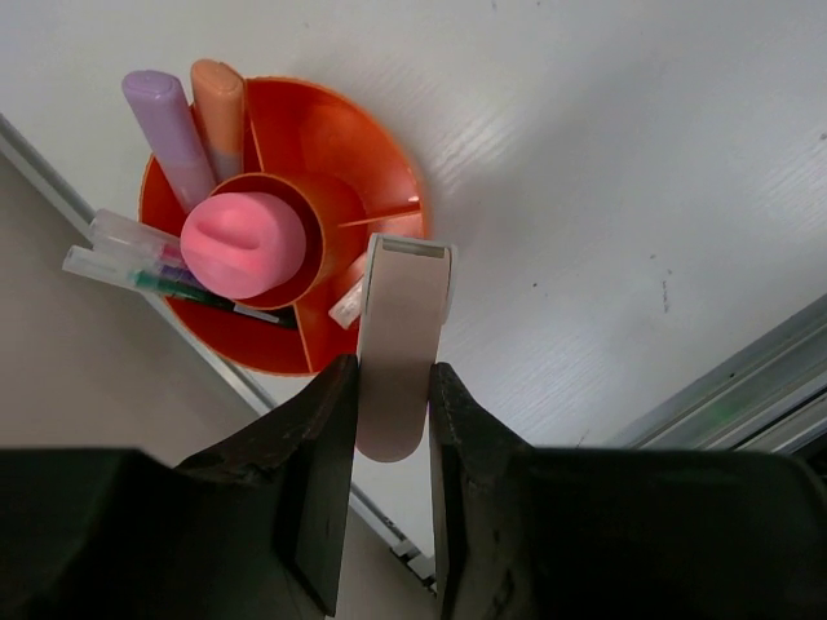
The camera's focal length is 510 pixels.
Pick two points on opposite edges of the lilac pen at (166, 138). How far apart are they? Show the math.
True size ≈ 2.3 cm
Edge pixels: (150, 147), (194, 125)
Apparent size = √((194 - 150)² + (147 - 125)²) = 49 px
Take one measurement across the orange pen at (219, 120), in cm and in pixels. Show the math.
True size ≈ 2.1 cm
Edge pixels: (197, 120), (242, 120)
Apparent size = 242 - 197 = 45 px
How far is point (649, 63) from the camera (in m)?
0.296
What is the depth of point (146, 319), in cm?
41.7
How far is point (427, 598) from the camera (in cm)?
42.8
